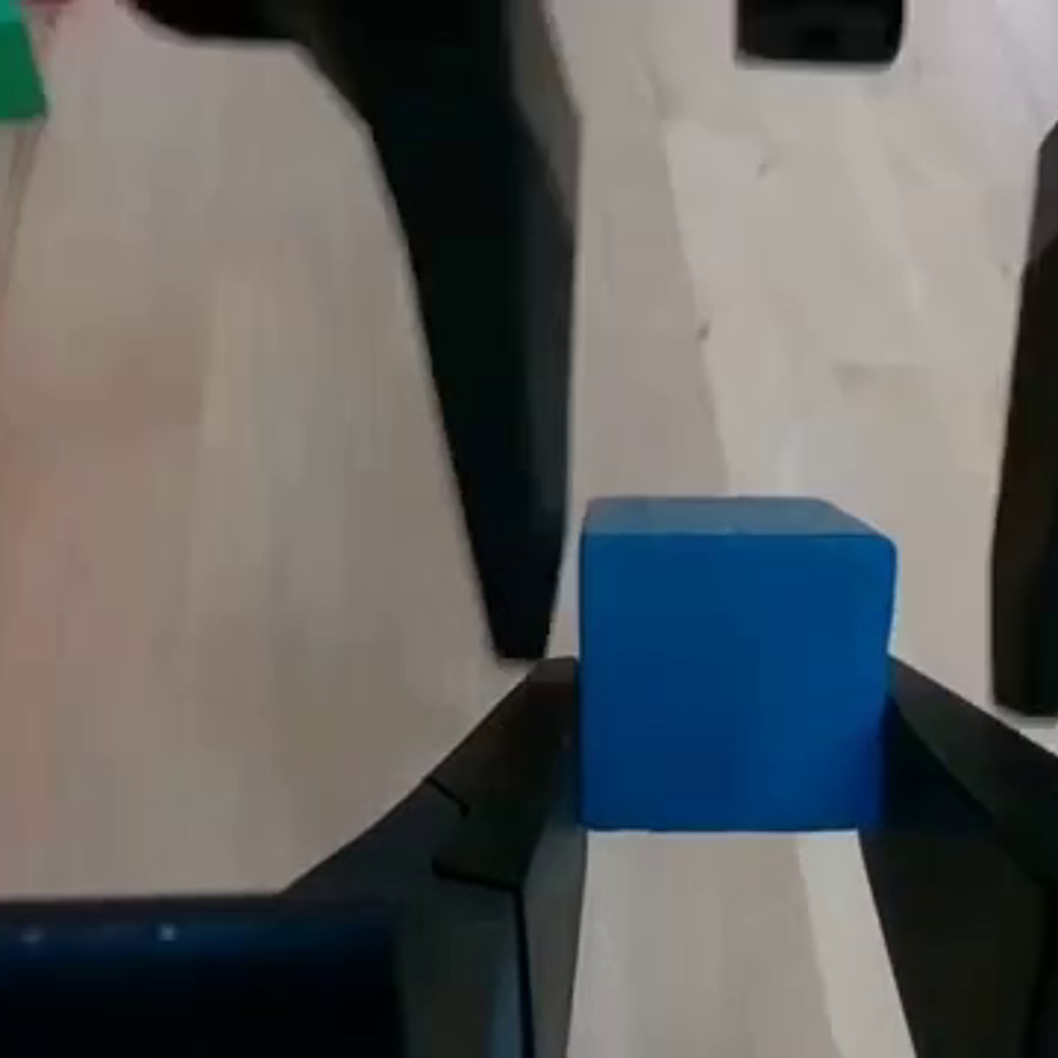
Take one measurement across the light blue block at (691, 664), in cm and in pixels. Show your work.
Physical size ≈ 2.9 cm
Endpoints: (583, 664), (886, 664)
Size in pixels = 886 - 583 = 303 px
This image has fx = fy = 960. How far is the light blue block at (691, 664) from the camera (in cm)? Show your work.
Depth = focal length * physical size / size in pixels = 960 * 2.9 / 303 = 9.2 cm
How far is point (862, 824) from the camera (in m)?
0.096
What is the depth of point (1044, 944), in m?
0.063
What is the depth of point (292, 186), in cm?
27.0
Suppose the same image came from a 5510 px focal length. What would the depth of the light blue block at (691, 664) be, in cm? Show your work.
Depth = focal length * physical size / size in pixels = 5510 * 2.9 / 303 = 52.7 cm
